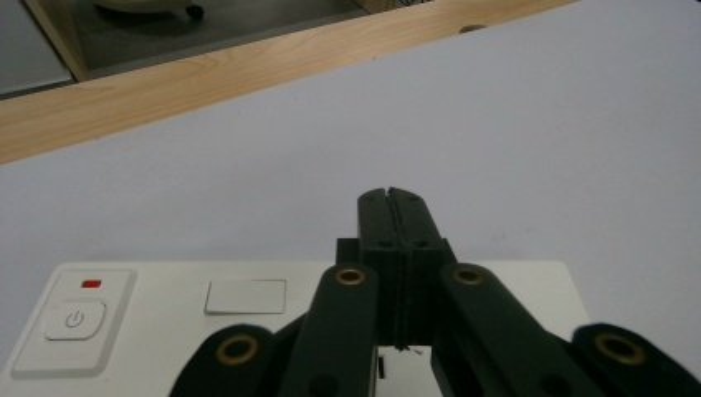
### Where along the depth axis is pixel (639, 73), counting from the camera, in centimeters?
About 30.1 cm.

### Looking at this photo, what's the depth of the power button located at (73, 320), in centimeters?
About 12.7 cm.

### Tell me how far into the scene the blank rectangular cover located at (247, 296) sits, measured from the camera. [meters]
About 0.138 m.

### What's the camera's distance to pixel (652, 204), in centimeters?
About 21.4 cm.

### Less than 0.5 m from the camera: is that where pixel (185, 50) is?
No.

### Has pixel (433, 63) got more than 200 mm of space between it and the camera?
Yes.

